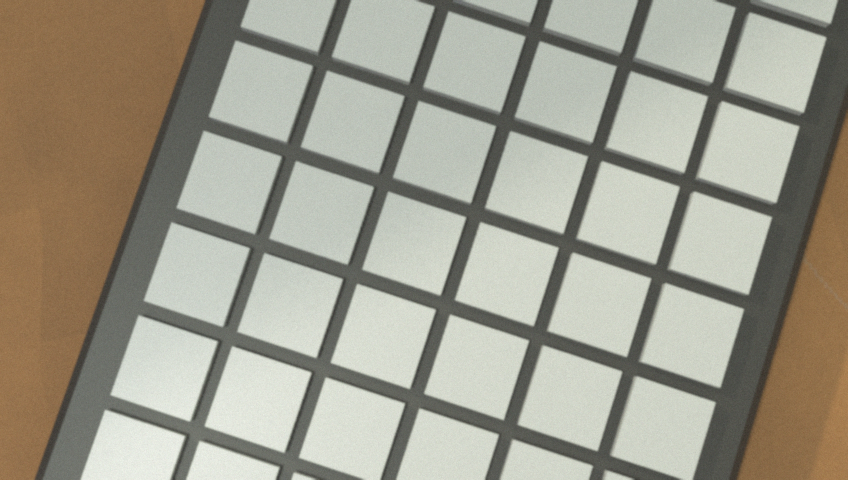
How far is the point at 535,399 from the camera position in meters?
0.250

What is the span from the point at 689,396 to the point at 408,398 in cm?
5.4

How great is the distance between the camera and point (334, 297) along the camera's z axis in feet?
0.823

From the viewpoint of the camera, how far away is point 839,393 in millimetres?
268

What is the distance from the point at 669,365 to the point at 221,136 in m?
0.099

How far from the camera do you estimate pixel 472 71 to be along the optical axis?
0.839 feet

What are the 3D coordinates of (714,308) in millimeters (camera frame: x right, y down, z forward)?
(57, 13, 252)

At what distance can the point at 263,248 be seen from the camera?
0.834 feet

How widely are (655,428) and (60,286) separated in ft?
0.405

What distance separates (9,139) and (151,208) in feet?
0.127

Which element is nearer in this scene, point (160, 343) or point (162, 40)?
point (160, 343)

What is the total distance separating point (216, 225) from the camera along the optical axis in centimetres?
25.5

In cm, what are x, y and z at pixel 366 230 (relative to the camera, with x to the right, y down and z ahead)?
(-1.1, -0.2, 25.5)

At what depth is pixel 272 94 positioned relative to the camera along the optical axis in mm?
254

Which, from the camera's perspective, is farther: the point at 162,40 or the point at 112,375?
the point at 162,40

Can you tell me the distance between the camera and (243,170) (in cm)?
25.3

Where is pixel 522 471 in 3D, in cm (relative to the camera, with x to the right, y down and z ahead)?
(1.9, 4.4, 24.8)

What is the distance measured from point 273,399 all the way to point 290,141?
0.051 m

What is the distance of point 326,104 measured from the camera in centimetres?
25.4
